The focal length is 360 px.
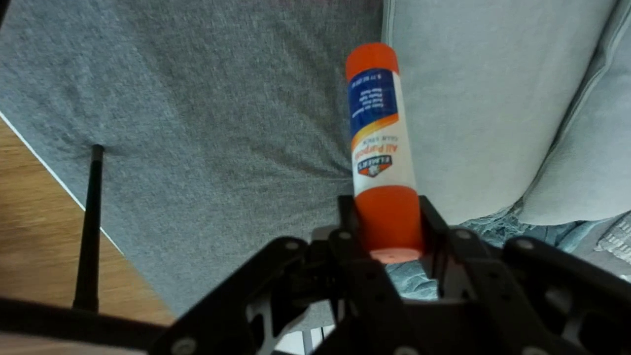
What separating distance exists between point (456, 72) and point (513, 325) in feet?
1.458

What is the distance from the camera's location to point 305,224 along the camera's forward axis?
922mm

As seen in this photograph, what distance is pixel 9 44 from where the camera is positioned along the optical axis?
55.0cm

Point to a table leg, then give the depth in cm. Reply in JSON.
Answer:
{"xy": [91, 222], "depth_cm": 59.5}

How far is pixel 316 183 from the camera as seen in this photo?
0.835 meters

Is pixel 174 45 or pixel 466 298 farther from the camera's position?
pixel 174 45

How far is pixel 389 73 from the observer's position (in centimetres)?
18.1

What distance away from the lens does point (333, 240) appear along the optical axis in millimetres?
124

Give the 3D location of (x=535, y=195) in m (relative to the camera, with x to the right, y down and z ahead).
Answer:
(0.438, 0.031, 0.728)

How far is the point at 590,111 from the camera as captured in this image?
53.7cm

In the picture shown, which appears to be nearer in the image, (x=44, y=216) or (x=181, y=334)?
(x=181, y=334)

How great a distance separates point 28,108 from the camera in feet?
2.094

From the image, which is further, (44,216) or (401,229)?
(44,216)

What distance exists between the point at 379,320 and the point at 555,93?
1.860 ft

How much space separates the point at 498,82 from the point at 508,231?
598 millimetres

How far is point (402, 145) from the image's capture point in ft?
0.537

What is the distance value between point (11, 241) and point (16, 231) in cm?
7.6

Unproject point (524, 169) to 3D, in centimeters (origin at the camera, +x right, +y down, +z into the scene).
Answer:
(37.0, -1.7, 64.8)
